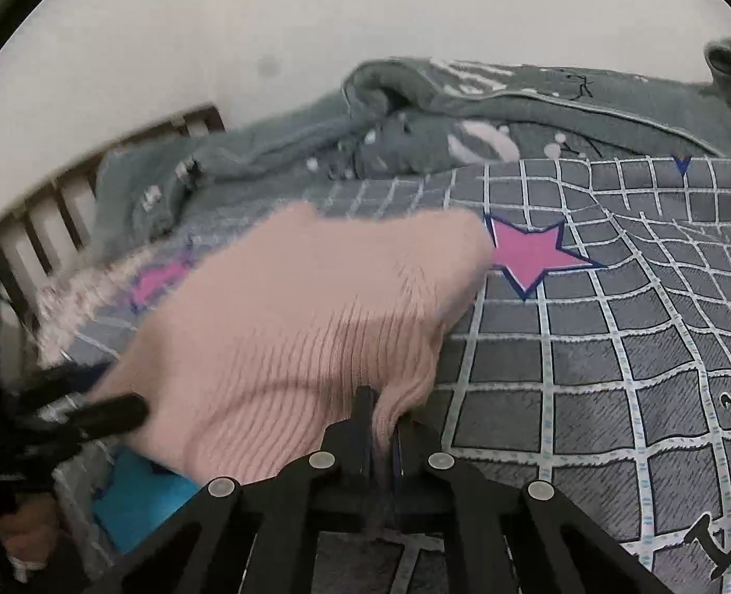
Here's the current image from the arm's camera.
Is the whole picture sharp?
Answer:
No, parts of it are blurry, especially towards the left side.
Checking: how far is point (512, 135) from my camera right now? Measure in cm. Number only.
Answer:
35.1
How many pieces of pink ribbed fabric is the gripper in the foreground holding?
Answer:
Just one.
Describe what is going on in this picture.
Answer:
A black gripper is pinching part of a ribbed, pale pink piece of fabric and lifting it above a bed. The bed has a dark grey sheet with a light grid pattern and pink stars, and a crumpled grey-green blanket lies at the back. There is a wooden slatted rail on the left and a plain pale wall behind.
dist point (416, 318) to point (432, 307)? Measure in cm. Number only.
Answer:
1.2
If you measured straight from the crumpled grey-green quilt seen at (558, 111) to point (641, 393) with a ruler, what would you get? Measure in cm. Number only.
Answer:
37.0
